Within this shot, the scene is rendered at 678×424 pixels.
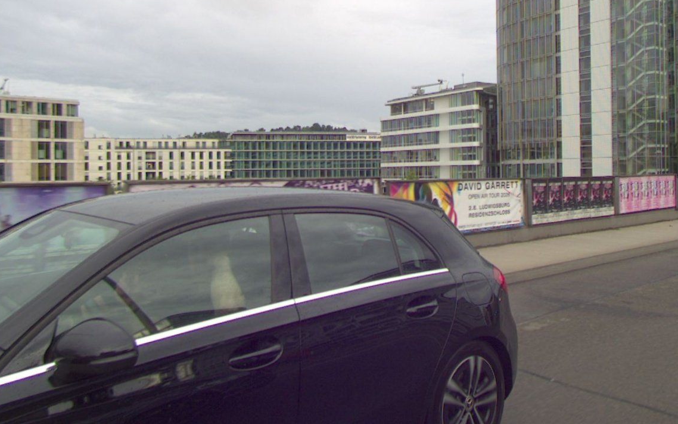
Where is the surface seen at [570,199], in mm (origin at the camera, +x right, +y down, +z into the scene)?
(5226, -271, 12208)

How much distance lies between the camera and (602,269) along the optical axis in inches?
344

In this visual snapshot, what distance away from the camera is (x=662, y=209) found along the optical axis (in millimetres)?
15688

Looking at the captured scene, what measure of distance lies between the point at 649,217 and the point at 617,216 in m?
1.78

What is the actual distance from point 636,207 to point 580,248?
562cm

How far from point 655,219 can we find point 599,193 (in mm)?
3281

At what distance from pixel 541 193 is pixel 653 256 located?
7.35 feet

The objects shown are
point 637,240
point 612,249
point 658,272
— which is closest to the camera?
point 658,272

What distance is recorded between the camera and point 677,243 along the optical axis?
1154cm

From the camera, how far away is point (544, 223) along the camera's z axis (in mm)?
11754

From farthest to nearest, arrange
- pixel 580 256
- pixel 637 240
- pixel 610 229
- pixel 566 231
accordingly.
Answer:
pixel 610 229
pixel 566 231
pixel 637 240
pixel 580 256

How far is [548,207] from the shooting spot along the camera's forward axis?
464 inches

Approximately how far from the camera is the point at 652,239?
10940 millimetres

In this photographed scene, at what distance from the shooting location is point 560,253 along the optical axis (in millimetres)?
9457

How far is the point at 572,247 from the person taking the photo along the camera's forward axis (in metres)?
10.3

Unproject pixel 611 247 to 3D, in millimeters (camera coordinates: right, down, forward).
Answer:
(5021, 576, 10114)

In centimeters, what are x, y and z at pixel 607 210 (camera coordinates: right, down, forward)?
(656, -6, 1334)

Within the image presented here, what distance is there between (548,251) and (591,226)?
13.6 ft

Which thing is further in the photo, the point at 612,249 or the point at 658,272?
the point at 612,249

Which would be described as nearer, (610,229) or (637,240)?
(637,240)

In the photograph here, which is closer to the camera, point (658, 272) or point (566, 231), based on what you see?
point (658, 272)

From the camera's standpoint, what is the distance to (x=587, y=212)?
12.8m

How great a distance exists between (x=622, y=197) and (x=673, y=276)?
627 centimetres
